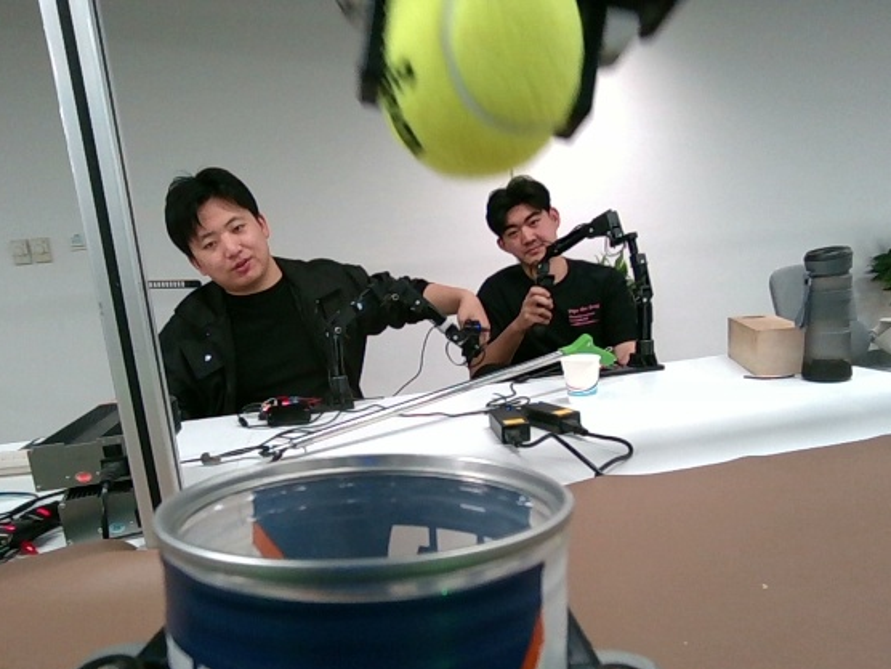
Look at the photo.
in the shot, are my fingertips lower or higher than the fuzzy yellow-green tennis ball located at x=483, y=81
Lower.

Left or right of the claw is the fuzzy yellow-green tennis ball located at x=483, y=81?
right

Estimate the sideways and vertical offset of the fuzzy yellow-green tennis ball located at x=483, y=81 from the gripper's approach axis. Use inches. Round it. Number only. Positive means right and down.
(1, -7)

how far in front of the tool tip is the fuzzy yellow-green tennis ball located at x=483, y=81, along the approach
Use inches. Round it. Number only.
3

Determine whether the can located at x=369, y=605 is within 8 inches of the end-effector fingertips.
Yes.

